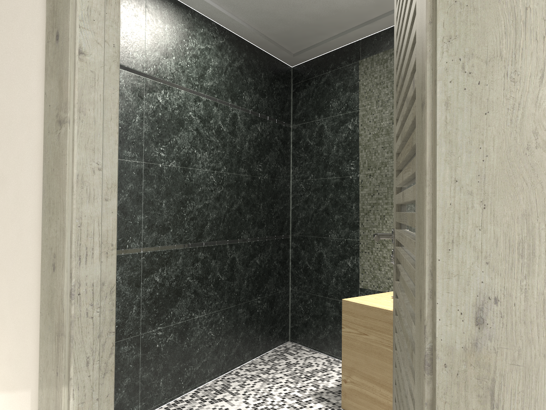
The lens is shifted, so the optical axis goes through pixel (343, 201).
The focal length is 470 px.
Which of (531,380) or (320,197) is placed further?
(320,197)

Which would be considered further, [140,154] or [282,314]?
[282,314]

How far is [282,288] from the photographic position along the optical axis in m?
4.61

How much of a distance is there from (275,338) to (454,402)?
3.97 metres

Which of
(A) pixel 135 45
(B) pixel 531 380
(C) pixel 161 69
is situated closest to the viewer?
(B) pixel 531 380

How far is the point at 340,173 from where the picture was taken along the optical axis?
4173 millimetres

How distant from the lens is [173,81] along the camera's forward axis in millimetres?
3241

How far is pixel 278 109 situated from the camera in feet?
14.9

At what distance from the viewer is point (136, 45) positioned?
294cm

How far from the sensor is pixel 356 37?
397 centimetres

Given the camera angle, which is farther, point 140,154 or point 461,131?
point 140,154

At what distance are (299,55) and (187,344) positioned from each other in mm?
2747

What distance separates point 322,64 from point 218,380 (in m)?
2.90

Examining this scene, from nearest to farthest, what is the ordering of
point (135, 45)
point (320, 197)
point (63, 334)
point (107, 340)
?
point (63, 334)
point (107, 340)
point (135, 45)
point (320, 197)

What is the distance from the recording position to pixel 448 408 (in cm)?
74

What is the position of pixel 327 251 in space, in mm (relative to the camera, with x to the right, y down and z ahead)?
(-146, 463, 4301)

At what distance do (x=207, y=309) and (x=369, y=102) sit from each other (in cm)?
211

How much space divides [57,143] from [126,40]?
1722mm

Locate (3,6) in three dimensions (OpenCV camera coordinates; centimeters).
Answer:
(-122, -70, 168)

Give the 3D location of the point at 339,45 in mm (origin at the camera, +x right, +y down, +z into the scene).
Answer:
(-30, -1392, 4165)

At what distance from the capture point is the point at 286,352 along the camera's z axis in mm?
4365

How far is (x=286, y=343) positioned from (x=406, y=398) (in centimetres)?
354

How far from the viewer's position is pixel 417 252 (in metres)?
1.02
